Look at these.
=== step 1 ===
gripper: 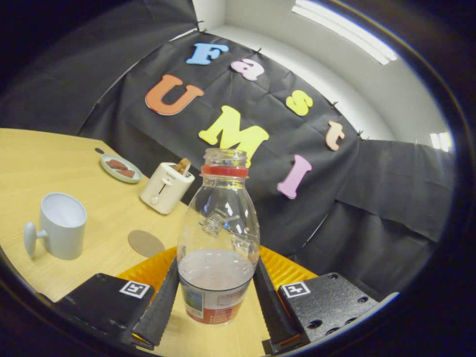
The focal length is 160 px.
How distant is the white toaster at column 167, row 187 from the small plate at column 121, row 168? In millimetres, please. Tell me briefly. Around 296 millimeters.
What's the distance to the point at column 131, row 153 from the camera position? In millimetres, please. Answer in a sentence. The depth is 766 millimeters.
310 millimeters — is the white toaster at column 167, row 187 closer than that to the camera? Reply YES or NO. NO
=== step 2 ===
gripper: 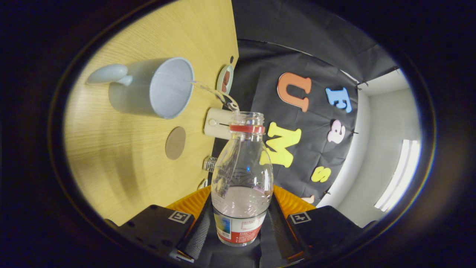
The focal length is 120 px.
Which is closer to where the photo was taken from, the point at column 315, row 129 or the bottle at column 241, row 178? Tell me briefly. The bottle at column 241, row 178.
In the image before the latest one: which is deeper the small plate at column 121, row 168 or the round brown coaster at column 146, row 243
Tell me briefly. Farther: the small plate
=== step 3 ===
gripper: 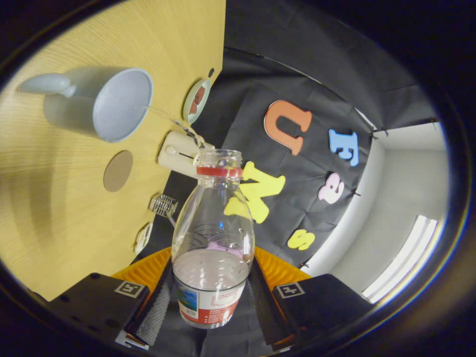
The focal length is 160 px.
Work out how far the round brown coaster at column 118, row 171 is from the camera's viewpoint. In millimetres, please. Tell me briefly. 288 millimeters or so.
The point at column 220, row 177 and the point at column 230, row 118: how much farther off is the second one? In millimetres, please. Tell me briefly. 709 millimeters more distance.
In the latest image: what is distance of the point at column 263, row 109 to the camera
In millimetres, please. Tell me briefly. Maybe 838 millimeters.
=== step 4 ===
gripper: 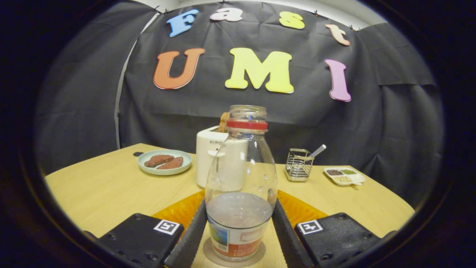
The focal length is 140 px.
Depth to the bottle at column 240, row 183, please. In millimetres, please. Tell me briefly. Maybe 92 millimeters.
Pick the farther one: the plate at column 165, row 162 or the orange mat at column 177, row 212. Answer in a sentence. The plate is the more distant one.
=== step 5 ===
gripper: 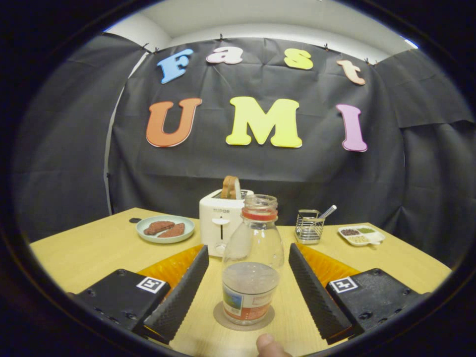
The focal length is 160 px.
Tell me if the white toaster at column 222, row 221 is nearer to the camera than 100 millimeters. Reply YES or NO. NO
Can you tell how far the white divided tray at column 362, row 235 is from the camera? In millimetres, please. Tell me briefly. Approximately 406 millimeters.
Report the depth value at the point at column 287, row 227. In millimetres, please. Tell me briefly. 572 millimeters or so.
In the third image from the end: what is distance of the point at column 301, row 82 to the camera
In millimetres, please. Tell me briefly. Around 815 millimeters.
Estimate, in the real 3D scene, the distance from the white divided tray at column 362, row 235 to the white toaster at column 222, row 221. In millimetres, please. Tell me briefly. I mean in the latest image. Estimated: 479 millimeters.
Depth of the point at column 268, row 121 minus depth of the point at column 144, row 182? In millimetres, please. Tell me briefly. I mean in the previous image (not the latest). 340 millimeters.
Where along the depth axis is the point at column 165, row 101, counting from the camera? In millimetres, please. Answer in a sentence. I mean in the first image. I'd say 809 millimeters.
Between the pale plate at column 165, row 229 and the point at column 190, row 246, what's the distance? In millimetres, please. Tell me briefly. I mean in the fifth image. Straight line: 140 millimeters.
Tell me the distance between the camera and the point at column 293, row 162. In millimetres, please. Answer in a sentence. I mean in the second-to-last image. The camera is 414 millimeters from the point at column 293, row 162.
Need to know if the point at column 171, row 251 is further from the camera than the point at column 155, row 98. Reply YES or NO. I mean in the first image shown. NO
